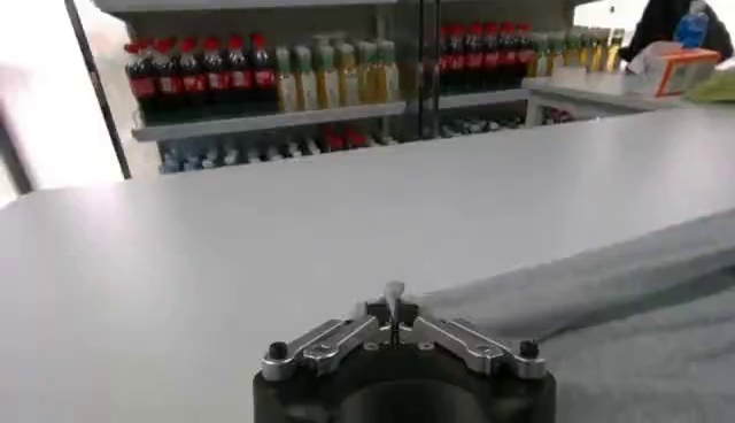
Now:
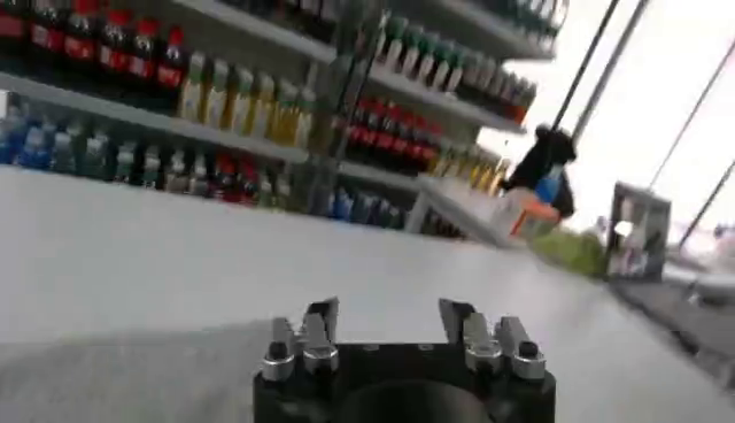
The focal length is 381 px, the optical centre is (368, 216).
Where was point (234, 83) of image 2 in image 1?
[319, 61]
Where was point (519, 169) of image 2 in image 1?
[642, 27]
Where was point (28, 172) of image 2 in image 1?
[219, 170]
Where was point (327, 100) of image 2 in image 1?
[407, 43]
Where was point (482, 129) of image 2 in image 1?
[577, 7]
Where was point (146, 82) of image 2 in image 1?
[250, 90]
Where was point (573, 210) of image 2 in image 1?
[732, 49]
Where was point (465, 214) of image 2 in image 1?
[590, 95]
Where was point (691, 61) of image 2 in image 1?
out of view
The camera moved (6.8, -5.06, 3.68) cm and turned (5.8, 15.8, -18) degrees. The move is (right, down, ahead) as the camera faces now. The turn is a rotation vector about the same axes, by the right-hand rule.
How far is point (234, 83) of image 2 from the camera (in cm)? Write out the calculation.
Match in image 1: (319, 61)
Lens distortion: small
Corrected for the turn = (319, 61) rotated by (-5.8, -15.8, 18) degrees = (259, 72)
Parallax in x = 259 - 234 = 25 px
Pixels from centre = 259 - 368 = -109 px
Depth = (focal length · move right - pixels from centre · move ahead) / parallax = (381 · 6.8 - (-109) · 3.68) / 25 = (2590.8 - (-401.12)) / 25 = 2991.92 / 25 = 119.7 cm
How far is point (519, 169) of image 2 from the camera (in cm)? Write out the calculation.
Match in image 1: (642, 27)
Lens distortion: small
Corrected for the turn = (642, 27) rotated by (-5.8, -15.8, 18) degrees = (532, 158)
Parallax in x = 532 - 519 = 13 px
Pixels from centre = 532 - 368 = 164 px
Depth = (focal length · move right - pixels from centre · move ahead) / parallax = (381 · 6.8 - 164 · 3.68) / 13 = (2590.8 - 603.52) / 13 = 1987.28 / 13 = 152.9 cm
